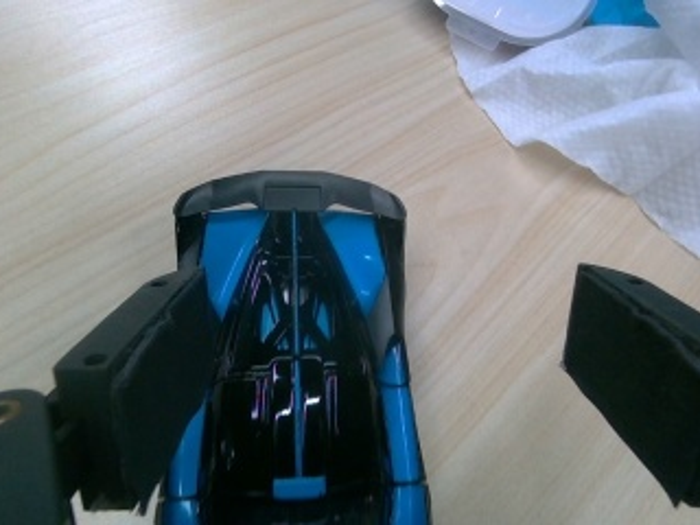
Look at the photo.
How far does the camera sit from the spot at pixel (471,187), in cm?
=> about 19.9 cm
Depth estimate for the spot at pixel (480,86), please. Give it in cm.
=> about 22.5 cm
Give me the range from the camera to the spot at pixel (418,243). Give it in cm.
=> about 18.2 cm
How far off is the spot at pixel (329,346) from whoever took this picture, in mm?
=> about 127 mm
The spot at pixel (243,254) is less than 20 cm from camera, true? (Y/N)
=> Y
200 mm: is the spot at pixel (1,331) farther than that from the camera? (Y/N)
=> N
